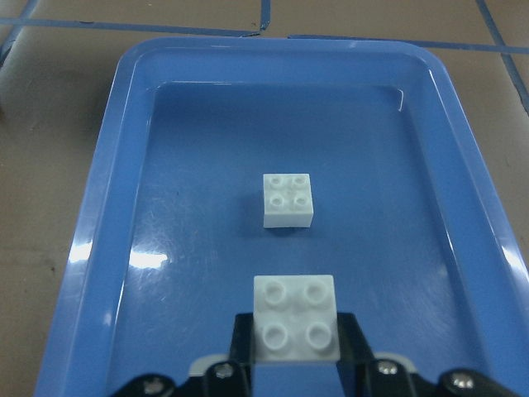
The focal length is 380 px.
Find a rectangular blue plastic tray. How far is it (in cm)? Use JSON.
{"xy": [207, 115], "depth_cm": 31.8}
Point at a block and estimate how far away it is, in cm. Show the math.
Location: (294, 306)
Endpoints: (296, 275), (296, 361)
Apparent span = 361 − 275 = 86 px
Real span ≈ 3.1 cm
Distance = focal length × real span / apparent span = 380 × 3.1 / 86 = 13.7 cm
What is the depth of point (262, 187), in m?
0.28
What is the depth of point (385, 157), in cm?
30.0
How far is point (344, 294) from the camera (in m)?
0.24
